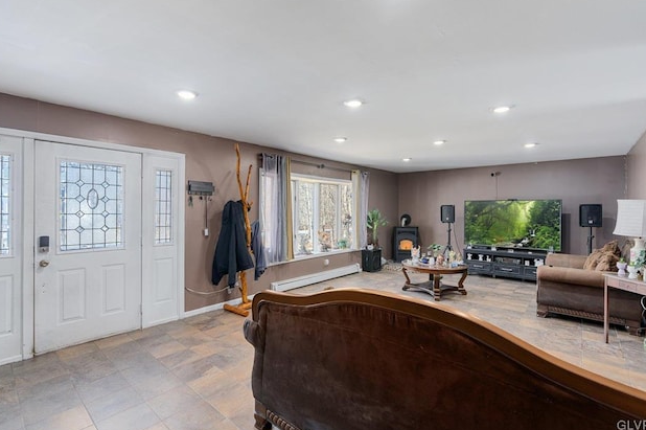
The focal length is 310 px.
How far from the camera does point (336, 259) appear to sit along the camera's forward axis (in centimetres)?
644

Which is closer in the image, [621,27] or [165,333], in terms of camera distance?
[621,27]

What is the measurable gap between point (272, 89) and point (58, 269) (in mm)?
2746

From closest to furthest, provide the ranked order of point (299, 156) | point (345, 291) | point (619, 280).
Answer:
1. point (345, 291)
2. point (619, 280)
3. point (299, 156)

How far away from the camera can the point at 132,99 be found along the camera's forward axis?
2911 mm

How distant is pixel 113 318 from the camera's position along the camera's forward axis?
3439 mm

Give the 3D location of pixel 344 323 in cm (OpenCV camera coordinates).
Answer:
(11, 54, 156)

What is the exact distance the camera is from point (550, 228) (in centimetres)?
605

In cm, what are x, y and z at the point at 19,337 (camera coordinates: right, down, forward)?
(-279, 112, 286)

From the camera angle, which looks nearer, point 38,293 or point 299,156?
point 38,293

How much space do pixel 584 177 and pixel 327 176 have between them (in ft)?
16.3

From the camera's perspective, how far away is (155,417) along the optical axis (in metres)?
2.09

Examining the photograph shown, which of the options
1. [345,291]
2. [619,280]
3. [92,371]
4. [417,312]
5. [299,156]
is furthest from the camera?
[299,156]

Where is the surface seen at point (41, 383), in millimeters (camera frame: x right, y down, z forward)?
(-2253, 1346, 2484)

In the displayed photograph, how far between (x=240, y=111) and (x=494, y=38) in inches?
91.2

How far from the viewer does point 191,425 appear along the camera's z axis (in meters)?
2.03

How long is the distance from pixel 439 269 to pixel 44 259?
4.87 m

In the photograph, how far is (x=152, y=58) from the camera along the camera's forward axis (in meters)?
2.12

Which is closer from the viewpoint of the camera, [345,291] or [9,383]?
[345,291]

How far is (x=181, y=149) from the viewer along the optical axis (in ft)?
13.1

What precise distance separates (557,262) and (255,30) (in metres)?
5.50

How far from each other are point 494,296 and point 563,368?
463 centimetres

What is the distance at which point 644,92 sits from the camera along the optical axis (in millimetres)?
2715
